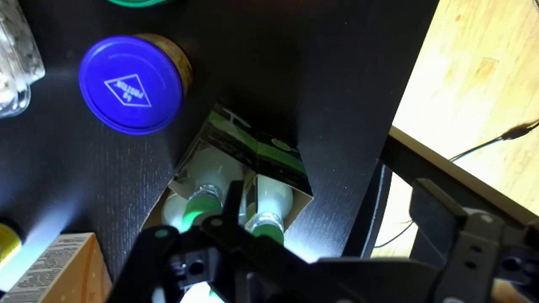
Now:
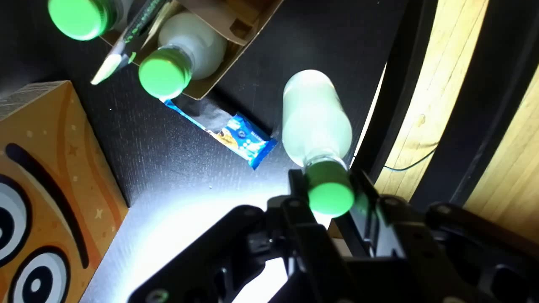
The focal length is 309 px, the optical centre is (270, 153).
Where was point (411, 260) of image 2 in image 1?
on the gripper
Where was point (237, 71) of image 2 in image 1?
hidden
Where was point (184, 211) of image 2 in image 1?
out of view
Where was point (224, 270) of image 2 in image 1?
on the gripper
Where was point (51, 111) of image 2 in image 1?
[79, 268]
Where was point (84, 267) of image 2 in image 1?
out of view
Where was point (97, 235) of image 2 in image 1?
out of view
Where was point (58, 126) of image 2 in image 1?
[83, 279]
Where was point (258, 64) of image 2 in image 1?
hidden
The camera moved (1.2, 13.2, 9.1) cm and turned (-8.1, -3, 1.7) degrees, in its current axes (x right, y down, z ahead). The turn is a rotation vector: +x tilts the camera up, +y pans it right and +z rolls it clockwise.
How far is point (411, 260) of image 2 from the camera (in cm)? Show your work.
In image 1: it moves with the camera, so can't triangulate
Depth ~ 8.7 cm
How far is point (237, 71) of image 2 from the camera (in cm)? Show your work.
In image 1: hidden, so can't triangulate
Depth ~ 33.9 cm
